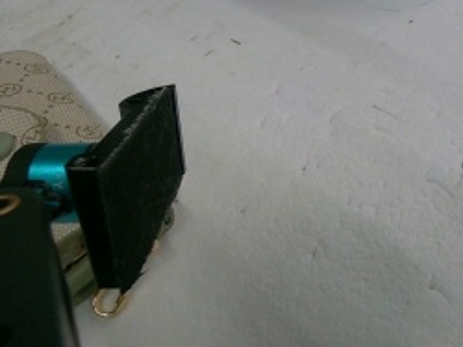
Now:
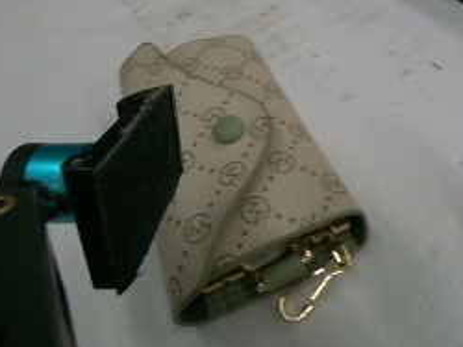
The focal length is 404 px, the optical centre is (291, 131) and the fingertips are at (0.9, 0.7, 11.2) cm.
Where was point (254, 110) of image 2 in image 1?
[26, 121]
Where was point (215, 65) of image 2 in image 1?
out of view
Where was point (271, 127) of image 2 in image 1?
[47, 133]
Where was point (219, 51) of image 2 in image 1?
out of view
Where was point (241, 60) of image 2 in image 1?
[21, 74]
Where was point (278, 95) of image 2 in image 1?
[66, 101]
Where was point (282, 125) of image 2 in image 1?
[66, 129]
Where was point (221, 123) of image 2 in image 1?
out of view
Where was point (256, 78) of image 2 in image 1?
[38, 90]
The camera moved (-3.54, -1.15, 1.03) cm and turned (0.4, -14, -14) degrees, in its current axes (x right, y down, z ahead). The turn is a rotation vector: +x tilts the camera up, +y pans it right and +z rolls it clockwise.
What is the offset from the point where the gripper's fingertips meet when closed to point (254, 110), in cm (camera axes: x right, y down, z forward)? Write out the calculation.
Same point in image 1: (26, 121)
Lens distortion: small
Without the rotation = (26, 121) rotated by (-0.4, 14, 14) degrees = (158, 79)
Disparity in x = 158 − 254 = -96 px
Pixels from centre = 158 − 291 = -133 px
Depth = (focal length × move right − pixels from centre × move ahead) / disparity = (404 × (-3.54) − (-133) × 1.03) / (-96) = (-1430.16 − (-136.99)) / (-96) = -1293.17 / (-96) = 13.5 cm
Right of the camera = (x − centre x) × depth / focal length = (254 − 291) × 13.5 / 404 = -1.2 cm
Down from the camera = (y − centre y) × depth / focal length = (110 − 131) × 13.5 / 404 = -0.7 cm
From the fingertips = (right, down, depth) − fingertips = (-1.2, -0.7, 13.5) − (0.9, 0.7, 11.2) = (-2.1, -1.4, 2.3) cm
Is that point where the fingertips would close? no
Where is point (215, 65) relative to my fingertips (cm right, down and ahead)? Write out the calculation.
Same point in image 1: out of view, so can't triangulate
Depth by eye ≈ 15.6 cm
Right of the camera = (x − centre x) × depth / focal length = (215 − 291) × 15.6 / 404 = -2.9 cm
Down from the camera = (y − centre y) × depth / focal length = (65 − 131) × 15.6 / 404 = -2.5 cm
From the fingertips = (right, down, depth) − fingertips = (-2.9, -2.5, 15.6) − (0.9, 0.7, 11.2) = (-3.8, -3.2, 4.4) cm
Is that point where the fingertips would close? no
